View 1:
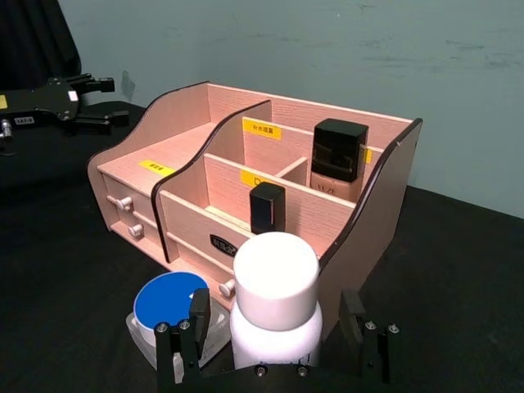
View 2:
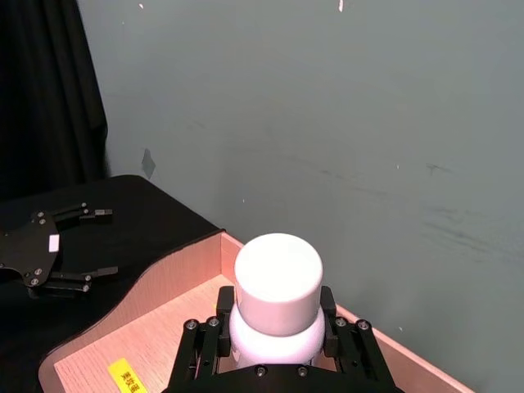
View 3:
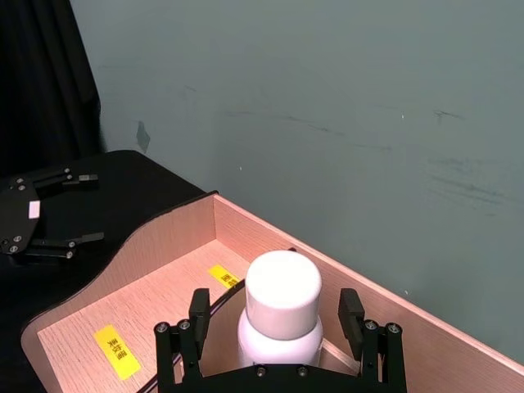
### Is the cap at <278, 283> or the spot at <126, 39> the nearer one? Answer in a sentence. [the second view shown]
The cap at <278, 283> is the nearer one.

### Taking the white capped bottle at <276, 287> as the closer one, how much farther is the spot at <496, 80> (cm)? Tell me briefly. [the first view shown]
Approximately 23.4 centimeters.

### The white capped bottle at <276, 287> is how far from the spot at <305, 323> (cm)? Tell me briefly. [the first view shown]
Approximately 2.7 centimeters.

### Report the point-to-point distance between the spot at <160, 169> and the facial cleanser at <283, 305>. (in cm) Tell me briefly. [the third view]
Approximately 61.6 centimeters.

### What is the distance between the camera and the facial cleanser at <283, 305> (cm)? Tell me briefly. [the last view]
Looks like 13.6 centimeters.

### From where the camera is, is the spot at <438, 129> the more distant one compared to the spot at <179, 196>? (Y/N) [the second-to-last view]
N.

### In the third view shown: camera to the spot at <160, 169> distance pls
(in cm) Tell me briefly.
About 70.0 centimeters.

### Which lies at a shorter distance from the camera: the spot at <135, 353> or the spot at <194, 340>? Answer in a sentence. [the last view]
It's the spot at <194, 340>.

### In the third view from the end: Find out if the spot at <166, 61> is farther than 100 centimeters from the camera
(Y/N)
N.

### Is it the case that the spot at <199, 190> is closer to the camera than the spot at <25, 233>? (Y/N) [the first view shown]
Y.

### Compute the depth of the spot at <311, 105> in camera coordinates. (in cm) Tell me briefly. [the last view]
38.4 centimeters.

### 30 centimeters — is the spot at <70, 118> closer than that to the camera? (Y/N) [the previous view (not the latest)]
N.

